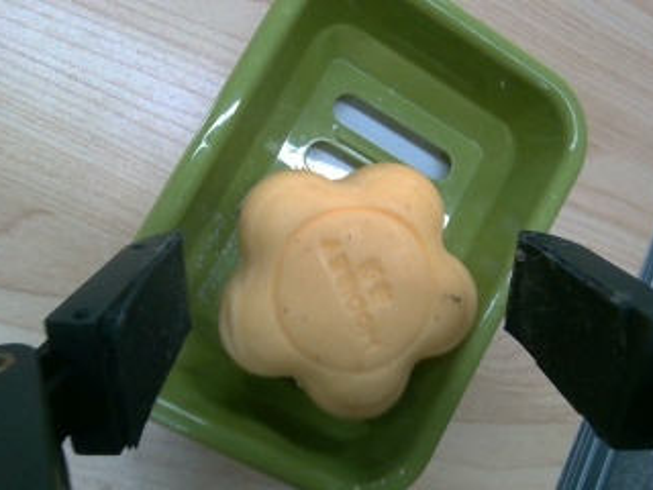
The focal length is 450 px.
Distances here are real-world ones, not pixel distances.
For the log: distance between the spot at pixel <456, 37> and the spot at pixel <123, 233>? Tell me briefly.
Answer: It's about 11 cm.
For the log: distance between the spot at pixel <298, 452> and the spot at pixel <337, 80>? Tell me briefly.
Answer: It's about 11 cm.
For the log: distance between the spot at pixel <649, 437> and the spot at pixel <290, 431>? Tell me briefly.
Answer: It's about 9 cm.
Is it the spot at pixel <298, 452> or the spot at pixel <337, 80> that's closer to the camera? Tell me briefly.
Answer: The nearer one is the spot at pixel <298, 452>.
